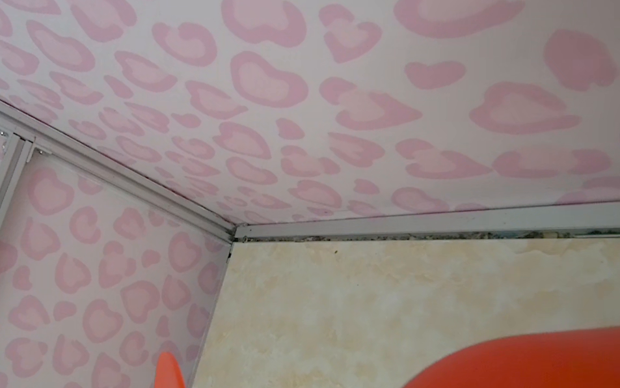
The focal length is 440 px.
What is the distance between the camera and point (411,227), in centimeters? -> Close to 55.3 centimeters.
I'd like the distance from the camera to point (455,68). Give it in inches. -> About 13.7 inches from the camera.
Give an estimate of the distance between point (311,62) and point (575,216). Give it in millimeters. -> Around 262 millimeters.
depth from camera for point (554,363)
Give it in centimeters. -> Depth: 13.8 centimeters.
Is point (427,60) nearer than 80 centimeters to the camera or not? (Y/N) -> Y
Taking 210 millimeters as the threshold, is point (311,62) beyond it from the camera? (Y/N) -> Y
